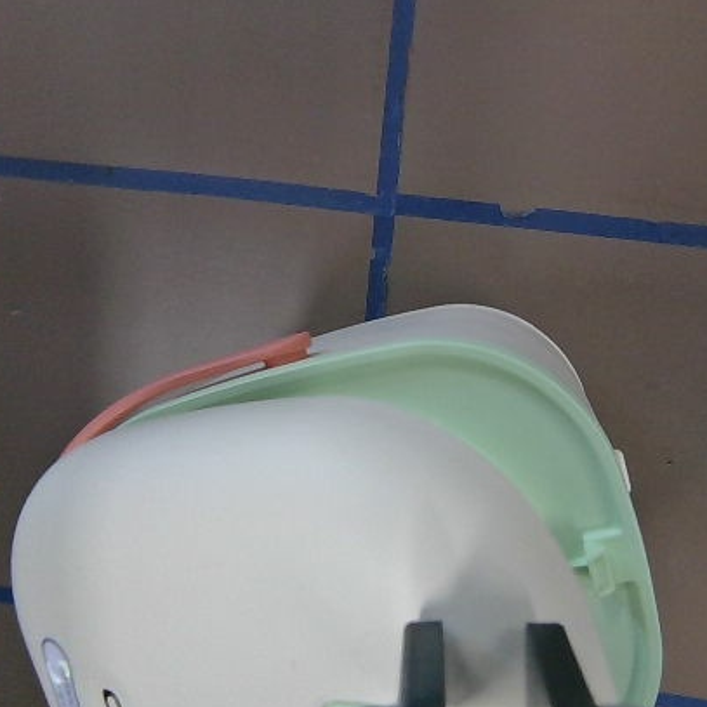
**Question:** I need to know whether the raised lid located at [266, 558] is less than 0.03 m from the hand's fingertips.
**Answer:** No

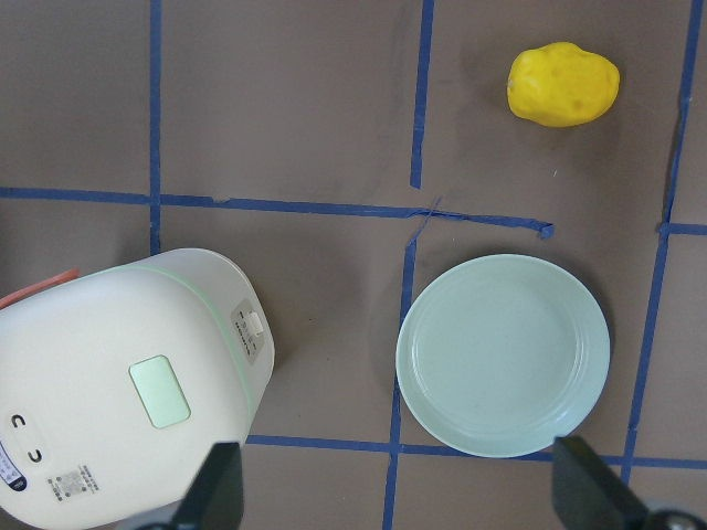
**Question:** I need to know whether the button located at [160, 392] is less than 0.13 m from the hand's fingertips.
**Answer:** No

